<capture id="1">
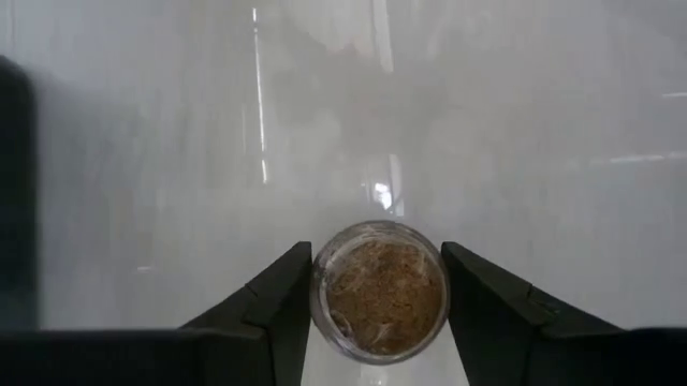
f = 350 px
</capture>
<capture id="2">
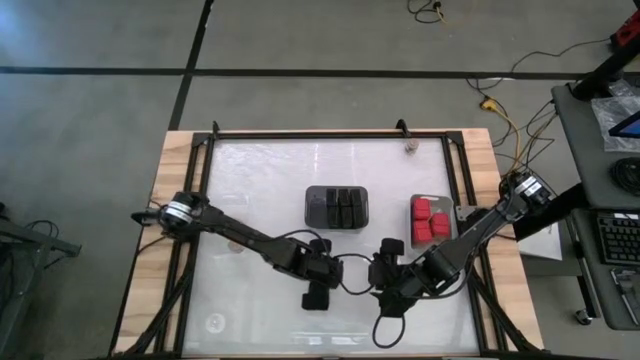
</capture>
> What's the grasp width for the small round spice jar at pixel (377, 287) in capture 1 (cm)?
3.6 cm.
